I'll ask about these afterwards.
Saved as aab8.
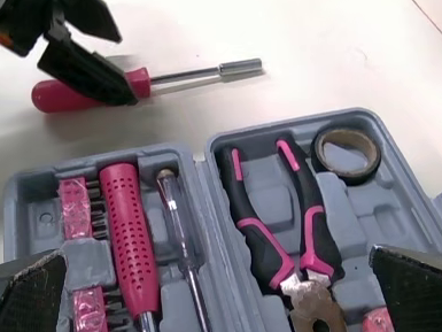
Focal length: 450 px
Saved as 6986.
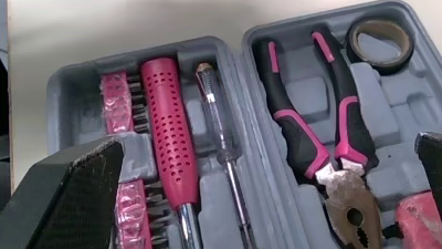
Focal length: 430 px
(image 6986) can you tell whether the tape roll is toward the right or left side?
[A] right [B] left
[A] right
